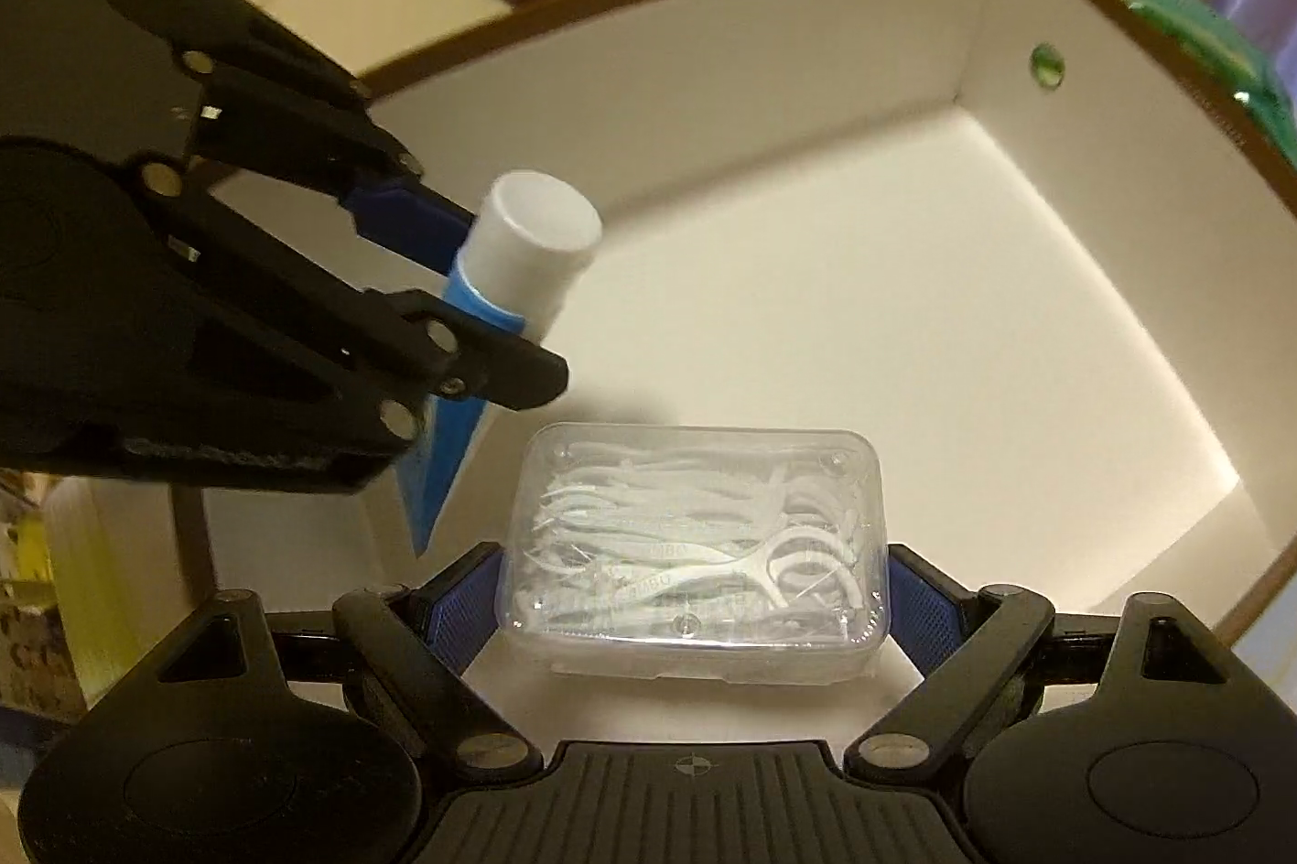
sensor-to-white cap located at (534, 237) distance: 14.2 centimeters
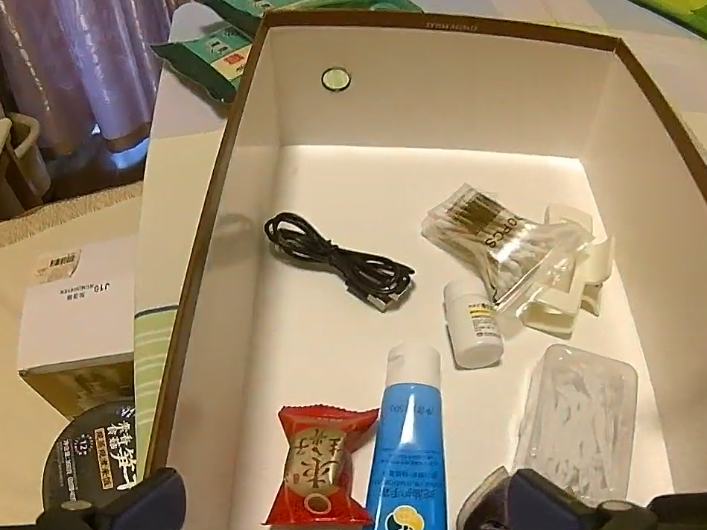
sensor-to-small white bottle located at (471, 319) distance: 29.9 centimeters
